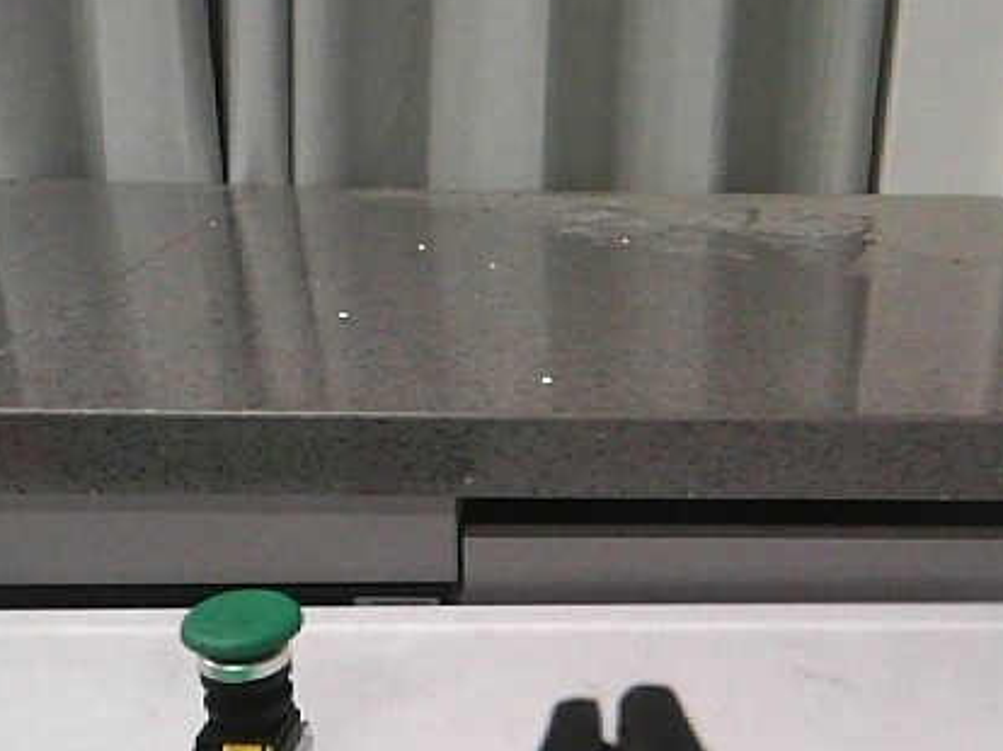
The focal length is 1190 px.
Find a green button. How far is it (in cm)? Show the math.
Position in the image: (241, 623)
Edges: (182, 626), (299, 626)
Span in pixels = 299 - 182 = 117 px
Real span ~ 3.7 cm
Depth = focal length * real span / span in pixels = 1190 * 3.7 / 117 = 37.6 cm
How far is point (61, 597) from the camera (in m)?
0.56
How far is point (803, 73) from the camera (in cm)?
110.0
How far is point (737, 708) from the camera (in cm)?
49.1
